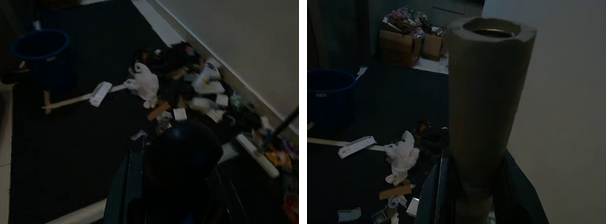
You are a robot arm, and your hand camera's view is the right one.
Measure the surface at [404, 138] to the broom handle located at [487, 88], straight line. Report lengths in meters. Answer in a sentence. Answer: The distance separating the surface at [404, 138] and the broom handle located at [487, 88] is roughly 0.822m.
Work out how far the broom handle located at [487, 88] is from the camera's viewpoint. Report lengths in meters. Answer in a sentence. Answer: The scene depth at the broom handle located at [487, 88] is 0.058m.
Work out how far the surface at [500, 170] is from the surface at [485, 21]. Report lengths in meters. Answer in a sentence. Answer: The vector from the surface at [500, 170] to the surface at [485, 21] has a length of 0.058m.
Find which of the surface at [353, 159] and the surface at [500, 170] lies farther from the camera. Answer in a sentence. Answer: Of the surface at [353, 159] and the surface at [500, 170], the one with the larger depth is the surface at [353, 159].
